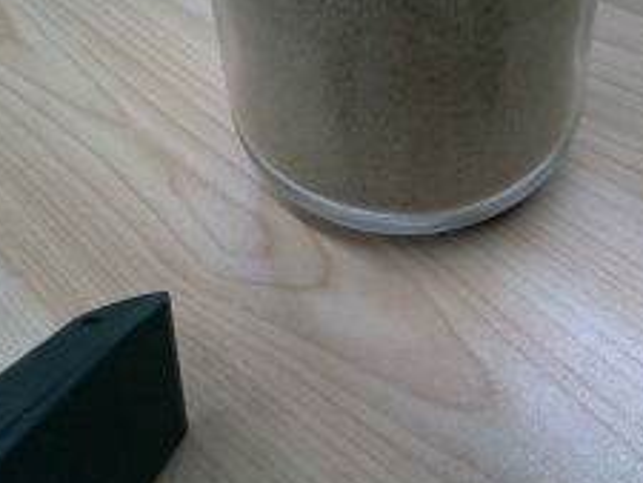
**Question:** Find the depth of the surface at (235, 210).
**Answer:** 11.3 cm.

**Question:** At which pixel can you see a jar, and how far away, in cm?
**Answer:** (404, 55), 7.9 cm

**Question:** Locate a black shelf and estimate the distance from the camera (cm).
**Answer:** Black shelf not found.

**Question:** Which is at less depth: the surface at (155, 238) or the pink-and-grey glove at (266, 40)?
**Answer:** No pink-and-grey glove in view.

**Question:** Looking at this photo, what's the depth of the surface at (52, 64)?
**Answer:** 14.7 cm.

